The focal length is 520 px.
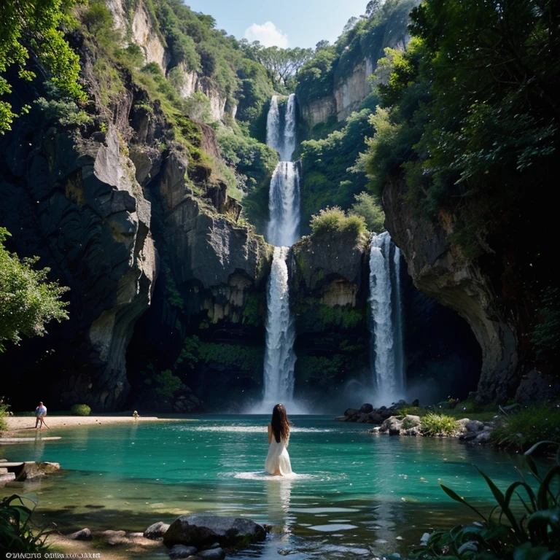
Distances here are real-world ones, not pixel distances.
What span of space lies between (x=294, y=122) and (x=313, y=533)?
2551 inches

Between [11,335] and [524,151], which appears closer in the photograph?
[524,151]

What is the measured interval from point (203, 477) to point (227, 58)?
6740cm

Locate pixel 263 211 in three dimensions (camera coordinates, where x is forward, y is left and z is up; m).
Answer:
(51.25, 1.63, 6.78)

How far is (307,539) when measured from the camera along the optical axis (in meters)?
5.05

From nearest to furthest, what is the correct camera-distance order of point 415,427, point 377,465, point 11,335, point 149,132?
point 377,465 → point 11,335 → point 415,427 → point 149,132

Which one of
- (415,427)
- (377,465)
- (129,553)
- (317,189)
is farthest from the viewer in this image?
(317,189)

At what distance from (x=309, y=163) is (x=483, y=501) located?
49.8 metres

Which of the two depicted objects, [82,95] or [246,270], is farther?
[246,270]

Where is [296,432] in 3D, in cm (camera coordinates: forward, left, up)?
(1961, -62, -581)

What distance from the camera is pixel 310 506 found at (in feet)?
22.1

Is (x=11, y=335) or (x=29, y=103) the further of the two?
(x=29, y=103)

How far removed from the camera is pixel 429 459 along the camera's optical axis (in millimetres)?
11609

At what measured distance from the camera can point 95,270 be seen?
28406mm

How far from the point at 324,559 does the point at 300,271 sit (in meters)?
34.7

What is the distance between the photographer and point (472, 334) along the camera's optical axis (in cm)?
3447

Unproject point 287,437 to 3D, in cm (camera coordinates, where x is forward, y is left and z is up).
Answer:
(915, -14, -279)

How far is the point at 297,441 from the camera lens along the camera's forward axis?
16.3 meters

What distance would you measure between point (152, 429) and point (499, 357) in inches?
581

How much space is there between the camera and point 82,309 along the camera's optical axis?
2886cm

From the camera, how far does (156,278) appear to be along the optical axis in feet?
113

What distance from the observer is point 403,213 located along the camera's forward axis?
2569 centimetres

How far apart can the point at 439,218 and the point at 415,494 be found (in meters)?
17.0
